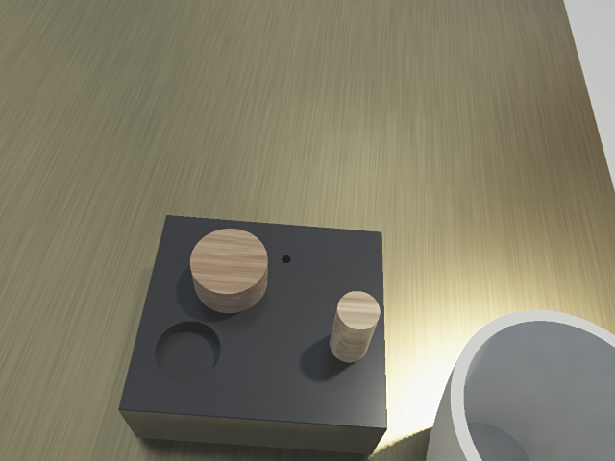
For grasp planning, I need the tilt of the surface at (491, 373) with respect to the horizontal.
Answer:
roughly 82 deg
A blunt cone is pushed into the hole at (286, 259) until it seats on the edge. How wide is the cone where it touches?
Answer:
roughly 0.2 in
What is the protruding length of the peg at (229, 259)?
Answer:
roughly 0.8 in
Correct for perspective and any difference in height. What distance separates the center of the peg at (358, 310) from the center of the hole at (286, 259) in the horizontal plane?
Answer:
roughly 2.2 in
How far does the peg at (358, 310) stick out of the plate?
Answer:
roughly 1.4 in
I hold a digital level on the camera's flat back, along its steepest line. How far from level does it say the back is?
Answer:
roughly 35 deg
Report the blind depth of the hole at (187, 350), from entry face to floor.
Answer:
roughly 0.3 in
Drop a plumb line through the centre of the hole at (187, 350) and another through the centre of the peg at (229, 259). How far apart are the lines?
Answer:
roughly 1.7 in
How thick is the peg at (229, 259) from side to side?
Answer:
roughly 1.4 in
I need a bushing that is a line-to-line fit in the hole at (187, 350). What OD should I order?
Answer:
roughly 1.2 in
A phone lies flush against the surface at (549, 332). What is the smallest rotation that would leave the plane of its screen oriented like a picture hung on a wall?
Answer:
roughly 4 deg
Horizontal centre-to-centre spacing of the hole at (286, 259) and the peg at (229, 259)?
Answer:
roughly 1.2 in
